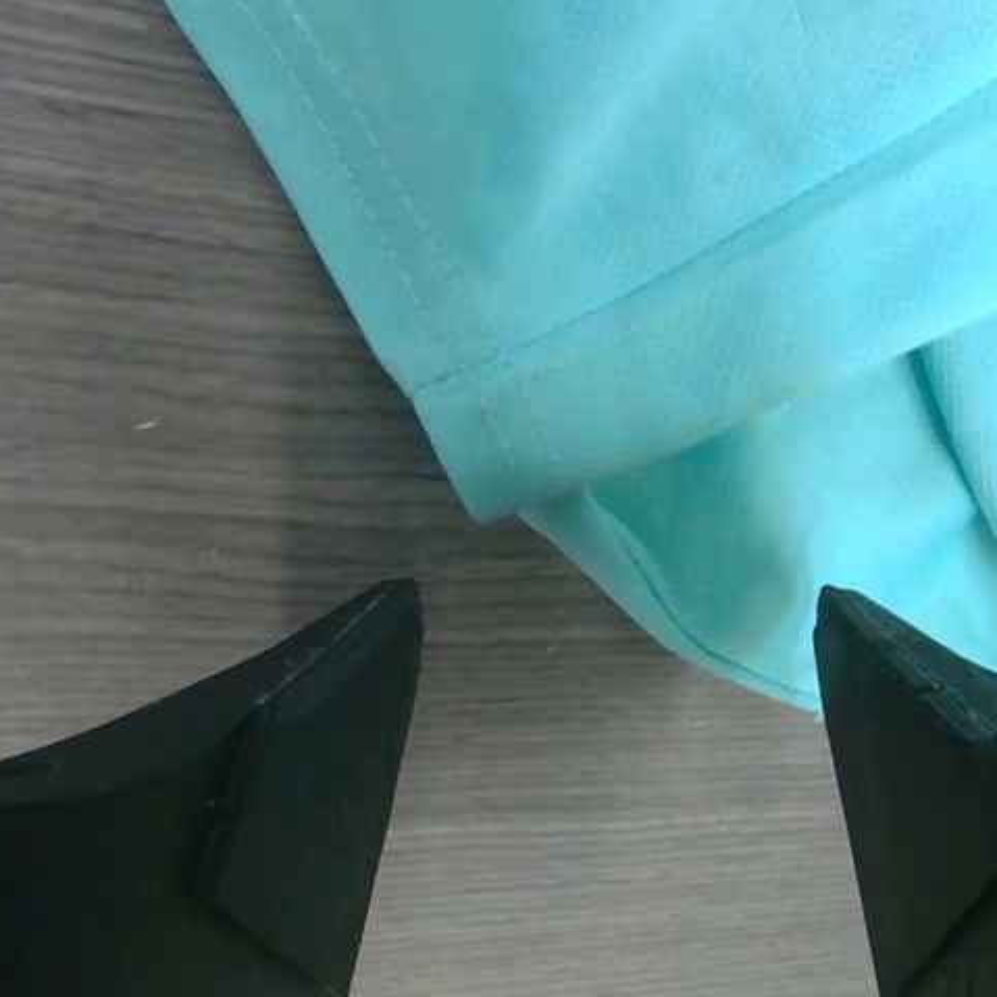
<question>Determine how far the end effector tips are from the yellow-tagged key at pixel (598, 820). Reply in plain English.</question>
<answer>I can't find the yellow-tagged key in this picture.</answer>
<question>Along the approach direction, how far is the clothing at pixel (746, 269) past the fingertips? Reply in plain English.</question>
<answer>Roughly 1 inch.</answer>
